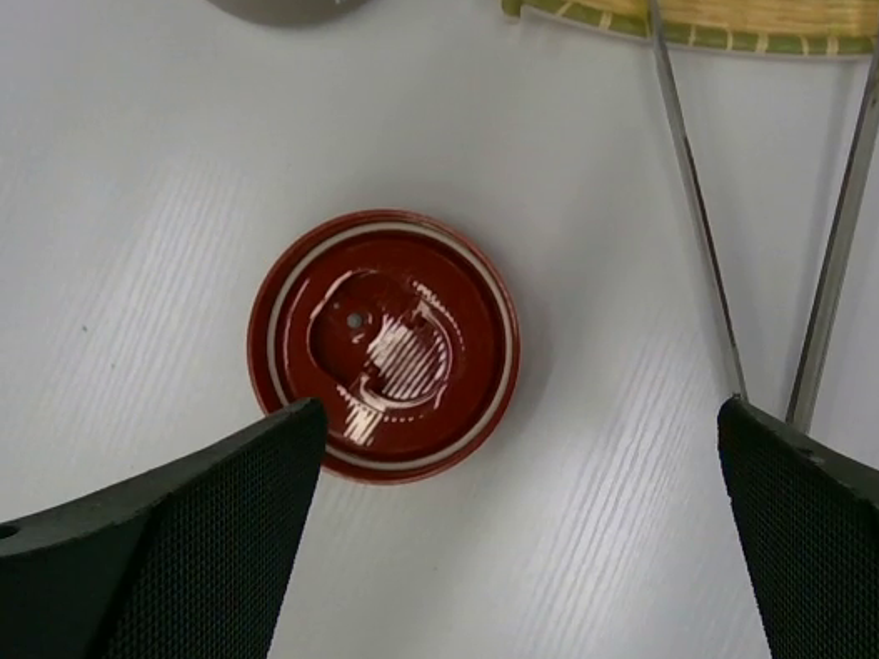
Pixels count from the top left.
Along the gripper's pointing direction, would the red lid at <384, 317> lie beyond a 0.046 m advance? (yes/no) Yes
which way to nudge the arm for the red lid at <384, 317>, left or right Left, judging by the image.
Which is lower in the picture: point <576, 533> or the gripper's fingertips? In the picture, point <576, 533> appears lower than the gripper's fingertips.
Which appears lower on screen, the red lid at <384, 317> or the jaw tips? In the shot, the jaw tips appear lower than the red lid at <384, 317>.
